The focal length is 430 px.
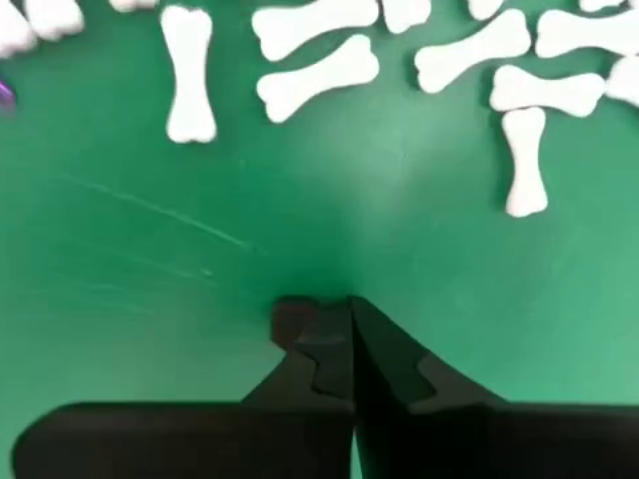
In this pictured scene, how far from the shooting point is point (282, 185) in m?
0.098

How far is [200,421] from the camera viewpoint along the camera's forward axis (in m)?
0.034

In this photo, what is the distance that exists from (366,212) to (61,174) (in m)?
0.067

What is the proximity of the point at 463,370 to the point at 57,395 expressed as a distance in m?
0.108

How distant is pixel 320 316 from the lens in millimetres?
92

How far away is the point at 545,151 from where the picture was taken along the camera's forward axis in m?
0.108

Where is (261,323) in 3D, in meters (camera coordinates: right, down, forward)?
(-0.015, 0.021, 0.108)

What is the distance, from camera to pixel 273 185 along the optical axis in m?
0.098

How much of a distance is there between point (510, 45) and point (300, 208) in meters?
0.058

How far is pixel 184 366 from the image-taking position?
0.107 meters

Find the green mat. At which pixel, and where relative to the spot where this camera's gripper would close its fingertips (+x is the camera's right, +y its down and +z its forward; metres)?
(77,266), offset (-0.061, -0.013, -0.015)

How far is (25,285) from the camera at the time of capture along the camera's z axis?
3.65 inches

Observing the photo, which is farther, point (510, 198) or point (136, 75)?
point (510, 198)

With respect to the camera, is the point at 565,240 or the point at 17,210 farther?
the point at 565,240

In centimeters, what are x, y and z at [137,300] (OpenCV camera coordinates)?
(-4.3, 1.4, 9.9)

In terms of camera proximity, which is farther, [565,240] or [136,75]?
[565,240]

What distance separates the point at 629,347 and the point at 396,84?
0.370 feet

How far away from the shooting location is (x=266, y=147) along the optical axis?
0.094m
